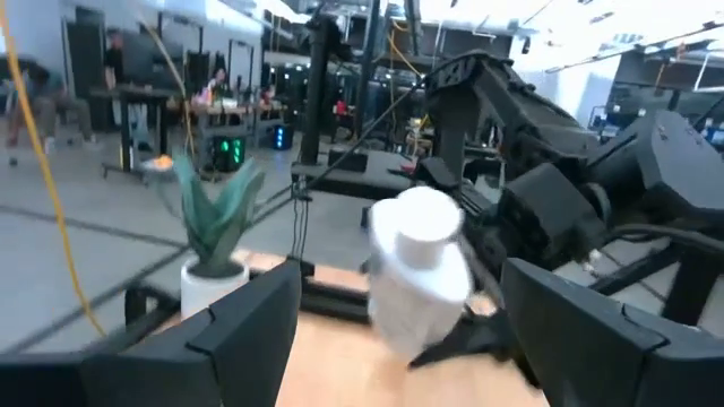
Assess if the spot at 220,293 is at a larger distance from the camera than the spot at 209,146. nope
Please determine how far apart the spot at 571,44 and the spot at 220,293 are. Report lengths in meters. 5.21m
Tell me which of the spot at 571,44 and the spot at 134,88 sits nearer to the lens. the spot at 134,88
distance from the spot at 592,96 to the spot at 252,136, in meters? 4.42m
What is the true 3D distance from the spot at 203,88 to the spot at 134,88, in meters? 0.85m
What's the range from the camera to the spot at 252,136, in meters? 5.06m
